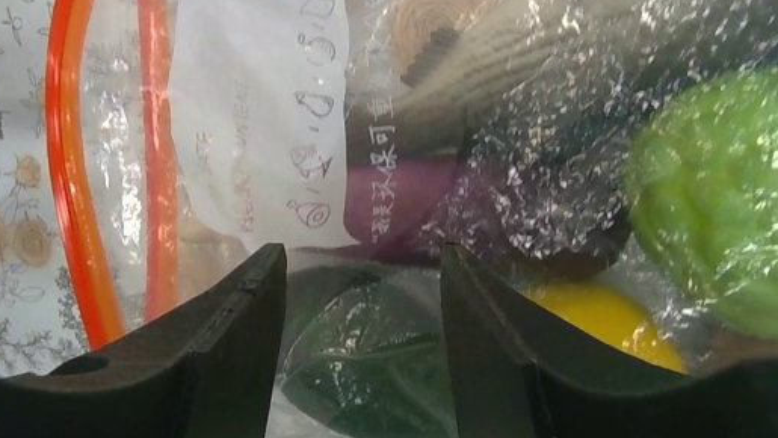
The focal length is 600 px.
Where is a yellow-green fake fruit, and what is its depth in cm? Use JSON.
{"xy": [737, 174], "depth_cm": 14.6}
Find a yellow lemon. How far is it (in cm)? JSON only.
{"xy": [597, 310], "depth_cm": 18.9}
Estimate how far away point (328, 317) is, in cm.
20.4
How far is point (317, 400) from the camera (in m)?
0.21
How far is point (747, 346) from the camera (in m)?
0.17
